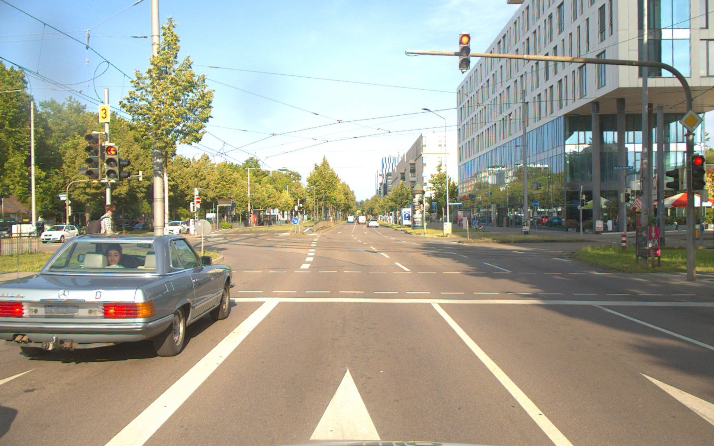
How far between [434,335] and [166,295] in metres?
3.55

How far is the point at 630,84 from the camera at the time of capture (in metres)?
45.4

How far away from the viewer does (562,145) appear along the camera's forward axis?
190ft

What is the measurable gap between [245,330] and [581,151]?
54.6 metres

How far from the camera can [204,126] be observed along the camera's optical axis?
18.5m

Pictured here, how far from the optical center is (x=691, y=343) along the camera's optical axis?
7685mm

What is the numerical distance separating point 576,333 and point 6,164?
59152mm

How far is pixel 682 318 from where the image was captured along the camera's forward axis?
970 cm

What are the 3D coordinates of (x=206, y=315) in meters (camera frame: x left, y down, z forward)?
(2.03, 1.19, 7.80)

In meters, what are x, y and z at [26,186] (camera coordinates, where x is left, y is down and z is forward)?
(31.74, -3.02, 56.73)

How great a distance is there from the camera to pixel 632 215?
52.9 metres

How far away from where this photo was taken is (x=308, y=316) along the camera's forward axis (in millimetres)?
9522

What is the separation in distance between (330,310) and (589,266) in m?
11.6

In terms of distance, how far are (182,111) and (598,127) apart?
4226cm

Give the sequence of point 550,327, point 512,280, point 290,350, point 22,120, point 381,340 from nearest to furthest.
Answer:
1. point 290,350
2. point 381,340
3. point 550,327
4. point 512,280
5. point 22,120

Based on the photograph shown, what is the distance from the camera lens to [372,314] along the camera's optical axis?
972cm

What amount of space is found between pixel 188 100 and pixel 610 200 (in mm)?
41097

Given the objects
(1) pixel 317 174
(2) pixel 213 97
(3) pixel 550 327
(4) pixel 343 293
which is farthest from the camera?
(1) pixel 317 174

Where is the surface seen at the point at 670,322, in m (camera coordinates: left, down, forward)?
(-4.75, 1.51, 9.26)

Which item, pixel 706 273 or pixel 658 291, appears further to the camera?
pixel 706 273

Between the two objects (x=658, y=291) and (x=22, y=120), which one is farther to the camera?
(x=22, y=120)

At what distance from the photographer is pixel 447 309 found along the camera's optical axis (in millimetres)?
10337

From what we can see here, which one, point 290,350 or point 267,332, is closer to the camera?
point 290,350
